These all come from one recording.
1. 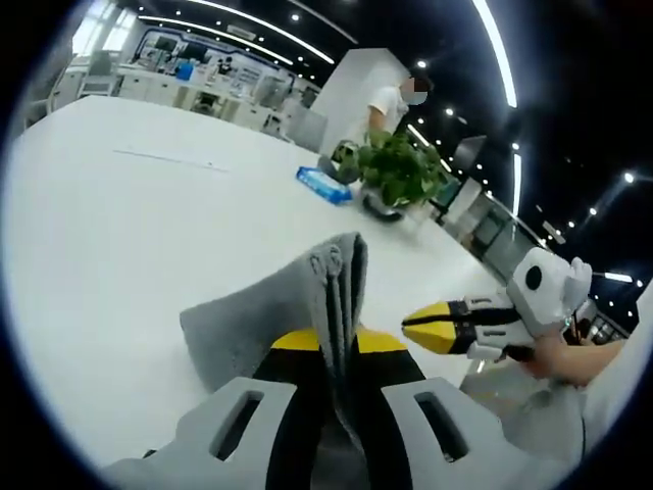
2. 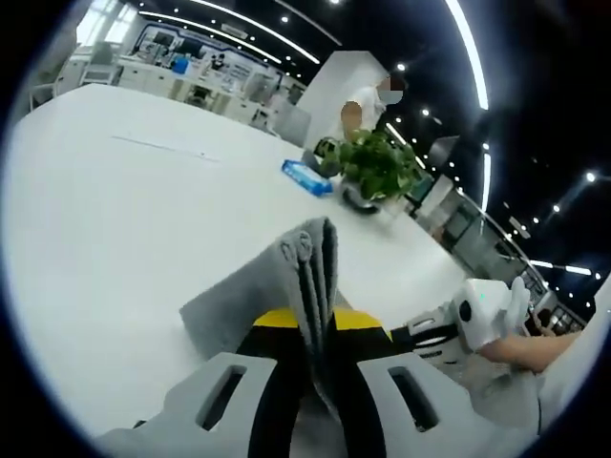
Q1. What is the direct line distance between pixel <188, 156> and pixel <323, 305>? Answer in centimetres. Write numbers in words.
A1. forty-three centimetres

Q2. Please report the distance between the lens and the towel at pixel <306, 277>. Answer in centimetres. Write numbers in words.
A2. nine centimetres

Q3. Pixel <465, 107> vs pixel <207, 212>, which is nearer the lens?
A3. pixel <207, 212>

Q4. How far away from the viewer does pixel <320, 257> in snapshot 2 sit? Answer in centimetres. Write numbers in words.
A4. ten centimetres

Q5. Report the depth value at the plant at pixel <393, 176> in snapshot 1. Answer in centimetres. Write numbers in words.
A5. sixty-two centimetres

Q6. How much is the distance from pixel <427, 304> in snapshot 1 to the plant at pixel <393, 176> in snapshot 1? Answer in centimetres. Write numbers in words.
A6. thirty-nine centimetres

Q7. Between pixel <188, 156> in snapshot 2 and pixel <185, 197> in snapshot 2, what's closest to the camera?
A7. pixel <185, 197> in snapshot 2

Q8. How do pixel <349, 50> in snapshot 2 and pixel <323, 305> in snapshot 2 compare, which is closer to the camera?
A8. pixel <323, 305> in snapshot 2

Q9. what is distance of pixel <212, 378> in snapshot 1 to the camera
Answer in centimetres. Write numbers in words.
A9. twelve centimetres

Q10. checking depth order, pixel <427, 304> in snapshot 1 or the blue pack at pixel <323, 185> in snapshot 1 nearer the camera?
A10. pixel <427, 304> in snapshot 1

